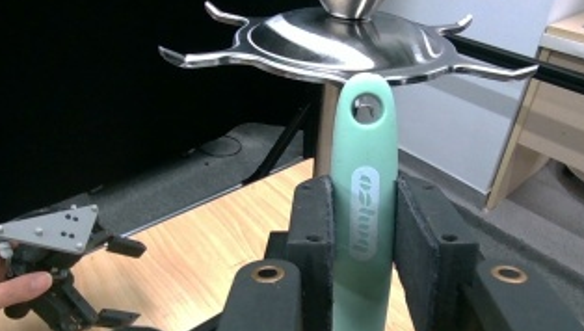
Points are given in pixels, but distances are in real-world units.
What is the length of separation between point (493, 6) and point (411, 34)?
54.78 inches

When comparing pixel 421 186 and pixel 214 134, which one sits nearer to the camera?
pixel 421 186

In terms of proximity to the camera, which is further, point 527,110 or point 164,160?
point 164,160

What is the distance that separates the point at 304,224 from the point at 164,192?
171.8cm

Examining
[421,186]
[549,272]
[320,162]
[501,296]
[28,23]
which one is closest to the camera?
[501,296]

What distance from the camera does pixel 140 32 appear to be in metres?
1.454

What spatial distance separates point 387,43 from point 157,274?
51.6 centimetres

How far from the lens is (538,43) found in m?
1.225

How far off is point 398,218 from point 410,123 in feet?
5.740

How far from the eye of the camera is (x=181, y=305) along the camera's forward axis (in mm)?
522

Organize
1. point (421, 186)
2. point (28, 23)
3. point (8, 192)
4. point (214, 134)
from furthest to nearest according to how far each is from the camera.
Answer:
point (214, 134) > point (8, 192) > point (28, 23) > point (421, 186)

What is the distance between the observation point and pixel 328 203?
0.090 metres

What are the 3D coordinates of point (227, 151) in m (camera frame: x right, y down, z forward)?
(-0.302, -0.065, 1.977)

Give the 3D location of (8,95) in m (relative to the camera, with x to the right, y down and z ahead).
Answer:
(-0.840, -0.206, 1.288)

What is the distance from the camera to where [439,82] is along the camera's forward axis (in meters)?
1.574

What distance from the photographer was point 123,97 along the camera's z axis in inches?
60.05

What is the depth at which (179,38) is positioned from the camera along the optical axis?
5.118ft

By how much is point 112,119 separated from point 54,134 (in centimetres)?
18.9

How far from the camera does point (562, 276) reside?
130.2cm

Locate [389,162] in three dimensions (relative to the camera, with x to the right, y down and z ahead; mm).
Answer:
(24, -1, 98)

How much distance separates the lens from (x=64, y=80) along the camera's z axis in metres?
1.366

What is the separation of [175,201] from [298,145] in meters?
0.724

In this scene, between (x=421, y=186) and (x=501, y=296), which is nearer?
(x=501, y=296)
